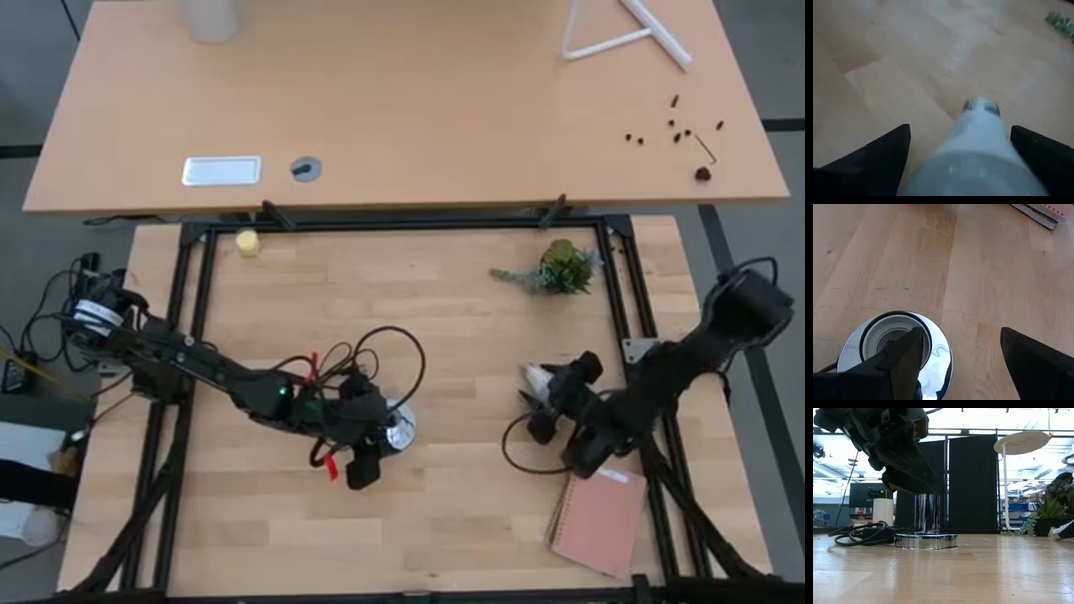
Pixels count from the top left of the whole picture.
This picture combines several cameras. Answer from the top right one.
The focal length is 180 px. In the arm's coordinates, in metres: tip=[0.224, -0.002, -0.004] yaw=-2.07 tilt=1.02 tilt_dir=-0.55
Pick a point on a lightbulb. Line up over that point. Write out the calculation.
Lightbulb: pixel (979, 147)
Going straight down, the gripper lands at: (958, 137)
Gap right in the picture ≈ 0.002 m
Gap up in the picture ≈ -0.023 m
Picture right, in the arm's axes = (cos(yaw), sin(yaw)) = (cos(-2.07), sin(-2.07)) = (-0.479, -0.878)
Picture up, in the arm's axes = (-sin(yaw), cos(yaw)) = (0.878, -0.479)
Move = gap right · picture right + gap up · picture up = 0.002 · (-0.479, -0.878) + (-0.023) · (0.878, -0.479) = (-0.021, 0.009) m
New position = tip + move = (0.224, -0.002) + (-0.021, 0.009) = (0.203, 0.007) m
Length of the move = √((-0.021)² + 0.009²) = 0.023 m
Lined up already (within 0.02 m)? 0.023 ≥ 0.02, so no
